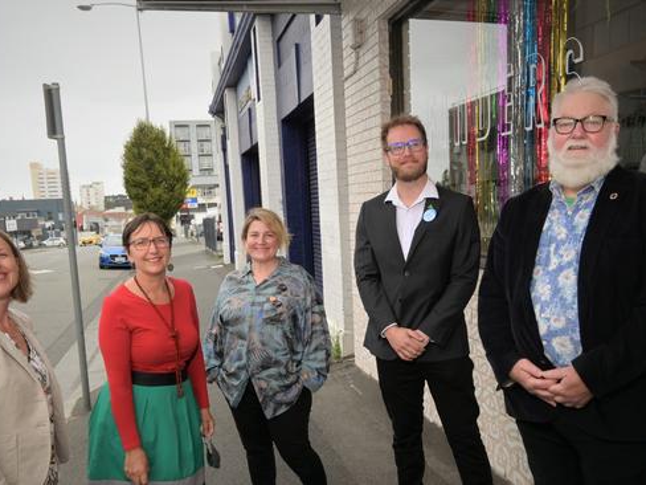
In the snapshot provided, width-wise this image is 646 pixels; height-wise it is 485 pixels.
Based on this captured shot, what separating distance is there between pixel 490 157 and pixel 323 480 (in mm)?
2313

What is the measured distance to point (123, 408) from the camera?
6.71ft

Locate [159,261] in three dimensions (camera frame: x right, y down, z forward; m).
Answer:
(-0.78, 0.09, 2.22)

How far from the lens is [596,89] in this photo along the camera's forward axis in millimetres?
1629

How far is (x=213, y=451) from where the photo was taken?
235 cm

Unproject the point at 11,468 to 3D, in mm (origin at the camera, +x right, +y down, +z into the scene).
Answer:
(-1199, 869, 1806)

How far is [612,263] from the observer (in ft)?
5.04

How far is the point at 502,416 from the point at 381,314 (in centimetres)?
119

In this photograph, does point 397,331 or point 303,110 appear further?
point 303,110

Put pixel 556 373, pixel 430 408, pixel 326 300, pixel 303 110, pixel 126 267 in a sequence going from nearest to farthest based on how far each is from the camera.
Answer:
1. pixel 556 373
2. pixel 430 408
3. pixel 326 300
4. pixel 303 110
5. pixel 126 267

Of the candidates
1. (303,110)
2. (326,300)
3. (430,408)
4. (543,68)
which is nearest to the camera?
(543,68)

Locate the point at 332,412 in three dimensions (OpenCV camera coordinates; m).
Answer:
(0.09, 1.52, 4.14)

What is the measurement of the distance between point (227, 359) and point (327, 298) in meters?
3.64

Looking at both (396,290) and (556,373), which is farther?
(396,290)

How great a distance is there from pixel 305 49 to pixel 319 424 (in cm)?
533

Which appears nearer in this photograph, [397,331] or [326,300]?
[397,331]

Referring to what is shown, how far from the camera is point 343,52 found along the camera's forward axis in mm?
4814

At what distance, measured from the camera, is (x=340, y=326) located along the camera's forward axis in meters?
5.52

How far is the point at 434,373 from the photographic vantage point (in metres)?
2.36

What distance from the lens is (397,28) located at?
4.05 meters

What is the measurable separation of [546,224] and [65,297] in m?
12.9

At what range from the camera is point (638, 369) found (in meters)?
1.49

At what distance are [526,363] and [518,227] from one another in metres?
0.53
